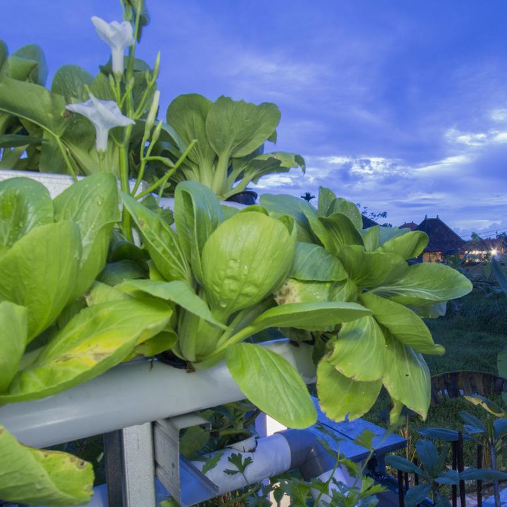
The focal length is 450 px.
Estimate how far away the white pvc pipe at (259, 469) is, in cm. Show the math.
Edge pixels: (206, 477), (290, 448)
True size ≈ 9.9 cm
Size in pixels = √((290 − 206)² + (477 − 448)²) = 89 px
Distance = focal length × true size ÷ size in pixels = 450 × 9.9 ÷ 89 = 50.1 cm
